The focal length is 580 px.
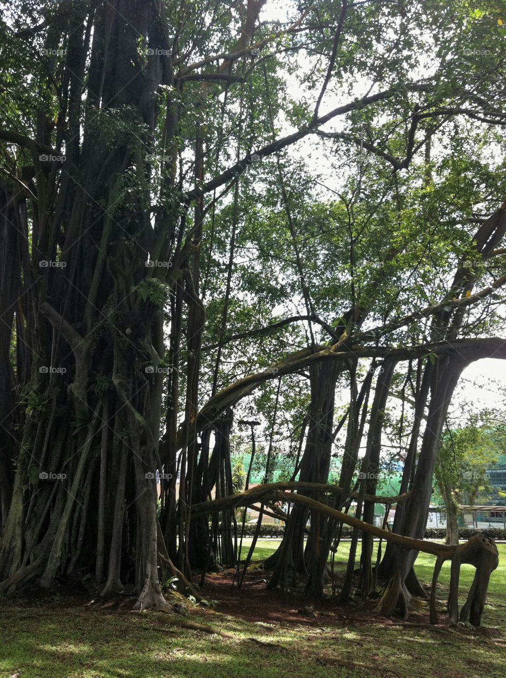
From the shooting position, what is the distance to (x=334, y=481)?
10383 millimetres

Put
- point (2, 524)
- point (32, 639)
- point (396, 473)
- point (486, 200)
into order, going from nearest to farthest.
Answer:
point (32, 639)
point (2, 524)
point (486, 200)
point (396, 473)

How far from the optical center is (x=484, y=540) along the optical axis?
571 cm

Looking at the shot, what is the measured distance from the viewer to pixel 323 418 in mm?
7824

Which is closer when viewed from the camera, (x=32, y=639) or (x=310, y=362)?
(x=32, y=639)

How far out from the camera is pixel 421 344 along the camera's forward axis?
21.1 feet

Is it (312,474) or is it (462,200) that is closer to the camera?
(462,200)

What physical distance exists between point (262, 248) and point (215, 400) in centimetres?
254

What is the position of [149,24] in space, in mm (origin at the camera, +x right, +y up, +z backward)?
(-1128, 3438, -6383)

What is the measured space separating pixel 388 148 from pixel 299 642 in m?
5.66

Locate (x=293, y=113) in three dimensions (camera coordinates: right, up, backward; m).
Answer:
(0.48, 2.69, -6.96)

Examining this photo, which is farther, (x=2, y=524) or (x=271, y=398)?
(x=271, y=398)

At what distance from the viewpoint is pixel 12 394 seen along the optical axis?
243 inches

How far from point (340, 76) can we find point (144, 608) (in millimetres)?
5555

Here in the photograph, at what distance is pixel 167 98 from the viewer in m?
5.96

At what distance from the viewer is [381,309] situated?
21.1 ft

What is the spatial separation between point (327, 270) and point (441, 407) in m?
2.15

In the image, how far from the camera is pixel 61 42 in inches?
250

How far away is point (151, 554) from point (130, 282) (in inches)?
94.6

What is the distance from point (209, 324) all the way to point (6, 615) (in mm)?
5139

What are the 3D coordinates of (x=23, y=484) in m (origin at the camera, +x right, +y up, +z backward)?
(-2.10, -1.33, -5.34)

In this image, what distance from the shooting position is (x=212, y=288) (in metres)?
9.01

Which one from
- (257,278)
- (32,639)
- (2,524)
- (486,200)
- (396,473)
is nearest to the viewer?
(32,639)
